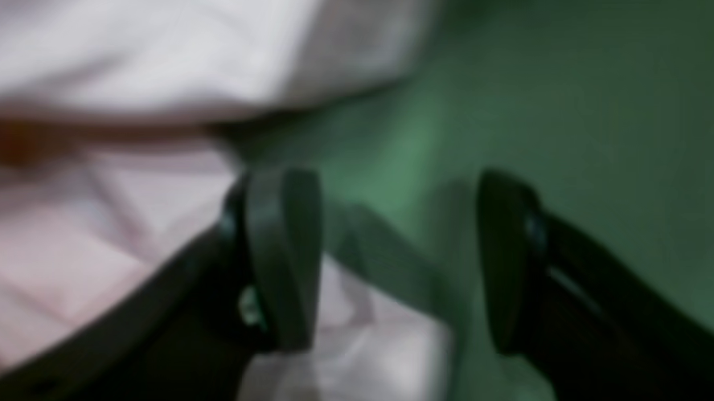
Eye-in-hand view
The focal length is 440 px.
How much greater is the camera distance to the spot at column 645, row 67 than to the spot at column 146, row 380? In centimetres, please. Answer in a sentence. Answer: Depth difference is 4.6 centimeters.
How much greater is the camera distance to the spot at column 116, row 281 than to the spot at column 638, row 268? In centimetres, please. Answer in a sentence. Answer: Depth difference is 2.4 centimeters.
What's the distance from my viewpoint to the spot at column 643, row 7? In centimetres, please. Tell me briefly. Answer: Around 11.2 centimeters.
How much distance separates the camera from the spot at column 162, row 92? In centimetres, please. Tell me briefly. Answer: About 12.8 centimeters.
